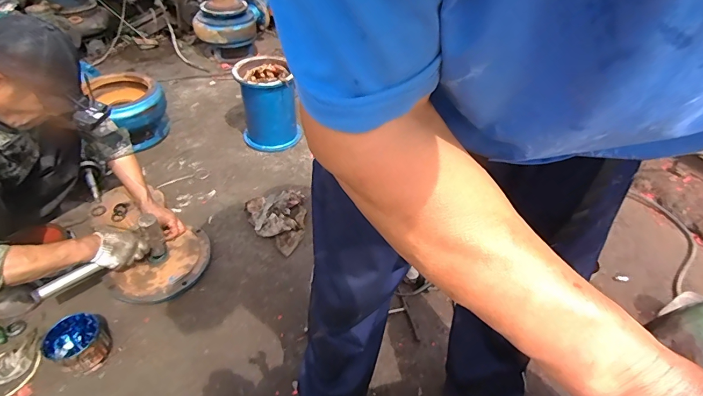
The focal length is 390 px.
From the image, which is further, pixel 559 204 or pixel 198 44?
pixel 198 44

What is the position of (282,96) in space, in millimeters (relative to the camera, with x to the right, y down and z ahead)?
(-277, -412, 1564)

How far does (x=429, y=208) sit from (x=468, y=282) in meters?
0.05

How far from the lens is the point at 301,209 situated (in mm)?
1371

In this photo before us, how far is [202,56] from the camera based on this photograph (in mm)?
2344

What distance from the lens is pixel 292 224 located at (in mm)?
1341

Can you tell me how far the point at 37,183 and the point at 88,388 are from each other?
0.61 metres

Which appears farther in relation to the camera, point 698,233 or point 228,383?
point 698,233

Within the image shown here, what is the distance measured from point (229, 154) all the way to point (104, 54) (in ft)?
4.43

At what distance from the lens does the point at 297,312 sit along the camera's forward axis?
3.724 ft

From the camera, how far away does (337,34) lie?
0.19m

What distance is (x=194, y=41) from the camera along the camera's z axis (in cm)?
247.9

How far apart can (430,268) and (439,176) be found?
6.2 centimetres

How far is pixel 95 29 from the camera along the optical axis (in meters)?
2.33

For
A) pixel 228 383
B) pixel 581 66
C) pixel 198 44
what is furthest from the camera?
pixel 198 44

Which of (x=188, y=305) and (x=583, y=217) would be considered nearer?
(x=583, y=217)

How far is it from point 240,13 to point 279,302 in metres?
1.80

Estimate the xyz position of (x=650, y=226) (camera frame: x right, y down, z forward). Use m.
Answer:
(1.108, 0.107, 1.435)

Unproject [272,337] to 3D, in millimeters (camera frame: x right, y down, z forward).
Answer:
(-221, 391, 1084)

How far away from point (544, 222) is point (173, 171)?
4.821ft

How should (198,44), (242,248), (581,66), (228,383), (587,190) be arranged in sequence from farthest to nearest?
1. (198,44)
2. (242,248)
3. (228,383)
4. (587,190)
5. (581,66)

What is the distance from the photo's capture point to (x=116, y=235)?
1.06 metres

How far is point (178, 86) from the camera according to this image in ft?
6.84
